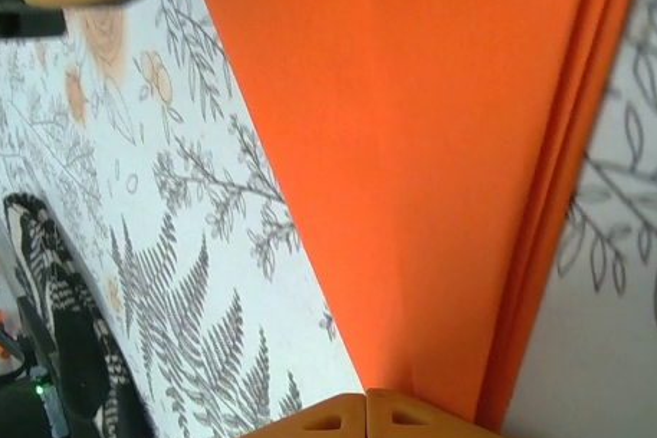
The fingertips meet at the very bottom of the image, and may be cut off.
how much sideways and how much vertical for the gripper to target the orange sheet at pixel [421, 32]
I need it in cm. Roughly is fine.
1 centimetre to the right, then 6 centimetres up

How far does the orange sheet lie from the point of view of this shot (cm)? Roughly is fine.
7 centimetres

